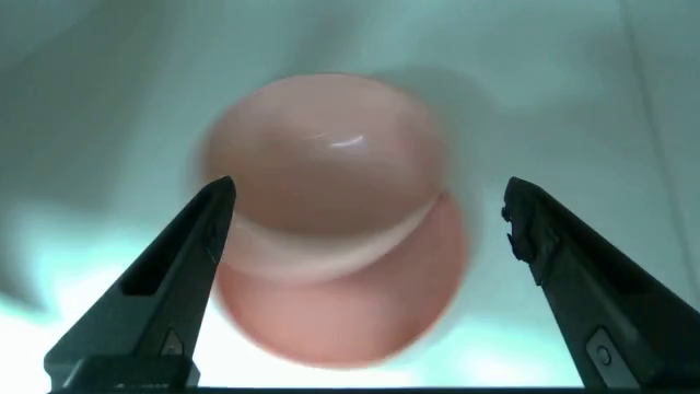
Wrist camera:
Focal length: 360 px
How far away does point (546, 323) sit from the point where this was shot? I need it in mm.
Approximately 193 millimetres

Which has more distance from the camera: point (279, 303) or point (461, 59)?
Point (461, 59)

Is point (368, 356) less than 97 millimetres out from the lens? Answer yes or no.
No

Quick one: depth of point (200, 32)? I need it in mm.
Approximately 425 millimetres

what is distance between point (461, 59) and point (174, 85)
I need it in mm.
Approximately 294 millimetres

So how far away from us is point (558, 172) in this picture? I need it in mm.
Approximately 246 millimetres

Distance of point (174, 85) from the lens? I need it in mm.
Approximately 374 millimetres

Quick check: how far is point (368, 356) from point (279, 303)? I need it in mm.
Approximately 63 millimetres

